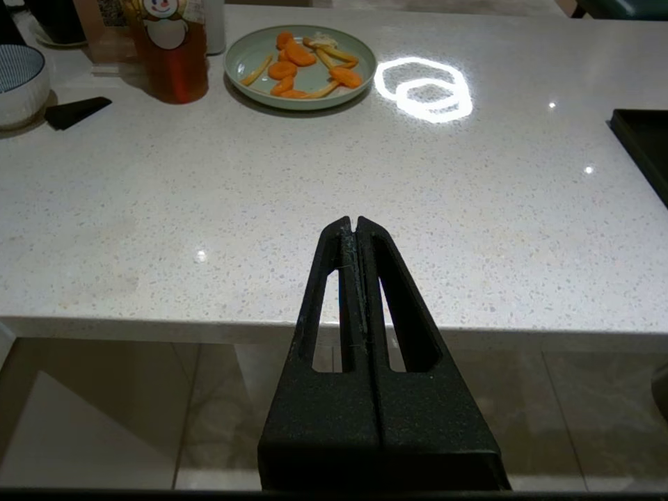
Which lies at a shorter distance from the camera: the spot at [625, 268] or the spot at [595, 80]?
(A) the spot at [595, 80] (B) the spot at [625, 268]
=> (B) the spot at [625, 268]
Where along the depth axis is the spot at [78, 244], counting from the camera?
(A) 19.8 centimetres (B) 40.3 centimetres
=> (B) 40.3 centimetres
The spot at [547, 423] — depth?
(A) 121.2 centimetres (B) 252.8 centimetres
=> (A) 121.2 centimetres
distance camera the spot at [515, 81]
(A) 63.8 centimetres (B) 29.6 centimetres
=> (A) 63.8 centimetres
If I drew a straight line from the spot at [625, 268] to the spot at [227, 456], how long would it be?
(A) 97.9 centimetres (B) 214.9 centimetres
=> (A) 97.9 centimetres
How far away does the spot at [342, 41] sit from the point where this was shot?
(A) 31.4 centimetres (B) 64.9 centimetres (C) 7.4 centimetres (D) 15.2 centimetres
=> (B) 64.9 centimetres
